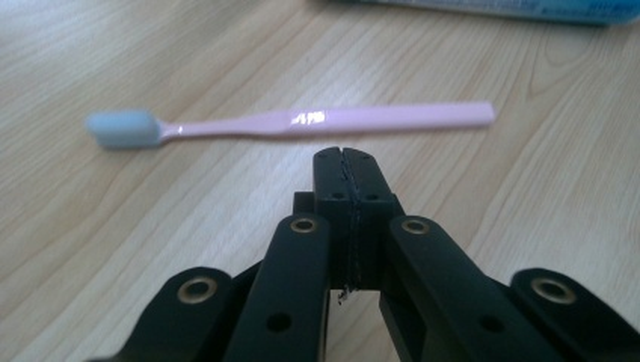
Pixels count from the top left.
Prompt: What's the camera depth reading for pixel (547,199)? Measure in cm.
Response: 15.4 cm

Prompt: Tell me how far into the scene pixel (17,119) sits, measured from the camera. Measure in cm.
Response: 14.7 cm

Prompt: Please verify whether the lens is less than 9 cm from pixel (65,219).
Response: no

Prompt: What's the depth to pixel (572,73)? Measure in cm.
Response: 18.4 cm

Prompt: So how far away from us is pixel (183,130) in this picture? Measure in cm.
Response: 15.1 cm

Prompt: how far apart pixel (138,312) and pixel (547,199)
Measure in cm.
Response: 18.4 cm

